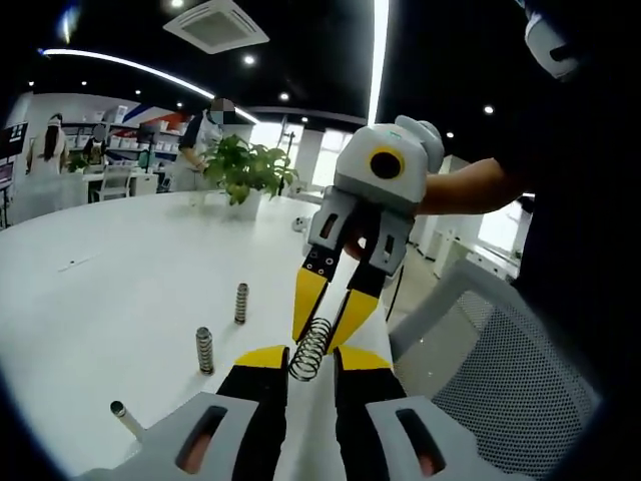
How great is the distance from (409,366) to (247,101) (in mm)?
5870

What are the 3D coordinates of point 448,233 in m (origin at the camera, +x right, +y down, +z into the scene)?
(2.561, -0.303, 3.555)

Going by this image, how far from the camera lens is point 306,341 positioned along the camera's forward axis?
123 millimetres

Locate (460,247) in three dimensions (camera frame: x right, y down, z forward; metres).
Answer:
(2.435, -0.043, 3.004)

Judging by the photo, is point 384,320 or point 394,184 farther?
point 384,320

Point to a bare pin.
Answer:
(122, 413)

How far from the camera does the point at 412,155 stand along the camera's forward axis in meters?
0.13

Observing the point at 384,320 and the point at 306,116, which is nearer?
the point at 384,320

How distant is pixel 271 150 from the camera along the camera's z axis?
2.561ft

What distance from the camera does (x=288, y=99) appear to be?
159.82 inches

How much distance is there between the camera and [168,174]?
11.322 ft

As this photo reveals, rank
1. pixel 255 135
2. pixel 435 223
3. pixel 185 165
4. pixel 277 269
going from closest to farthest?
pixel 277 269, pixel 185 165, pixel 435 223, pixel 255 135

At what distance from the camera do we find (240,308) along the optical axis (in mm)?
256

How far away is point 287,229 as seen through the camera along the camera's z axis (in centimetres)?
79.3

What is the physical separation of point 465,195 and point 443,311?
0.18 meters

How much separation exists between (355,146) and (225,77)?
16.162ft

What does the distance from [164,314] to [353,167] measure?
0.933 ft

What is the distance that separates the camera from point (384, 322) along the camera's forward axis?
0.34 metres
